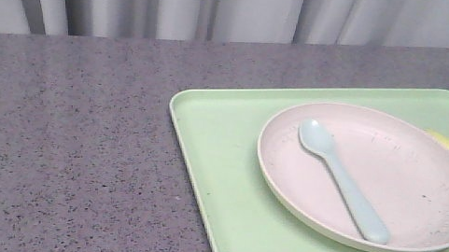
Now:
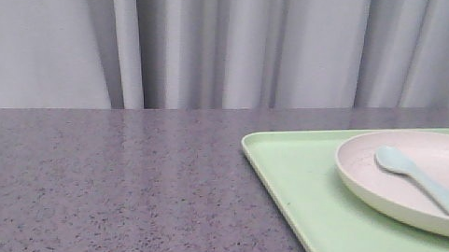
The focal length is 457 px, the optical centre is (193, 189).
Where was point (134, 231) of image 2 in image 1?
[51, 233]
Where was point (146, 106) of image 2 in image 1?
[70, 32]
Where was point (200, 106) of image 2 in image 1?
[131, 33]
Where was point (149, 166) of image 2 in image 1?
[70, 133]
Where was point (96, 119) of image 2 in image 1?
[12, 53]
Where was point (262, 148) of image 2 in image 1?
[191, 109]
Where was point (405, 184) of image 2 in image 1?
[320, 168]
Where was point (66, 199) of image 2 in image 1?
out of view
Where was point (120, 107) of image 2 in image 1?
[40, 32]
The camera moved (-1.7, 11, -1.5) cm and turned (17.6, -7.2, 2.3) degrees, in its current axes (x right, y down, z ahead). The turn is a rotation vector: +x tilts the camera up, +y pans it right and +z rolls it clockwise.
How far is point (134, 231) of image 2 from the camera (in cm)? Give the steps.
Same point in image 1: (51, 233)
Lens distortion: small
Corrected for the turn = (51, 233) rotated by (-17.6, 7.2, -2.3) degrees = (108, 385)
Shift in y = 385 - 231 = 154 px
Pixels from centre = 385 - 189 = 196 px
Depth = (focal length · move down - pixels from centre · move ahead) / shift = (457 · 11 - 196 · (-1.5)) / 154 = (5027 - (-294)) / 154 = 5321 / 154 = 34.6 cm
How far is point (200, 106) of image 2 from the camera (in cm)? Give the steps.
Same point in image 1: (131, 33)
Lens distortion: small
Corrected for the turn = (131, 33) rotated by (-17.6, 7.2, -2.3) degrees = (188, 181)
Shift in y = 181 - 106 = 75 px
Pixels from centre = 181 - 189 = -8 px
Depth = (focal length · move down - pixels from centre · move ahead) / shift = (457 · 11 - (-8) · (-1.5)) / 75 = (5027 - 12) / 75 = 5015 / 75 = 66.9 cm
